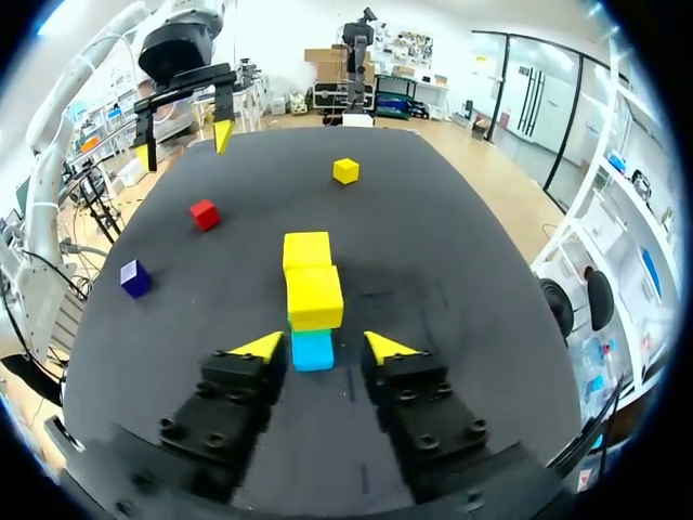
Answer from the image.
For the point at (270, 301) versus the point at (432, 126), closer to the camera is the point at (270, 301).
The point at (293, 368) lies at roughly 17.5 cm from the camera.
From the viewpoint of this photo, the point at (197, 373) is 16.2 cm away.
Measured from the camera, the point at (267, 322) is 20.4 cm away.
